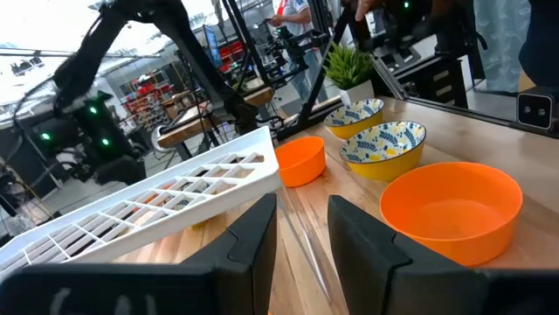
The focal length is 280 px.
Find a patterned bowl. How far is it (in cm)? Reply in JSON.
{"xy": [350, 125], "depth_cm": 53.4}
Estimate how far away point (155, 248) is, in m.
0.545
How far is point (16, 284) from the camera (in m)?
0.034
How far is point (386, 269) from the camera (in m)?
0.062
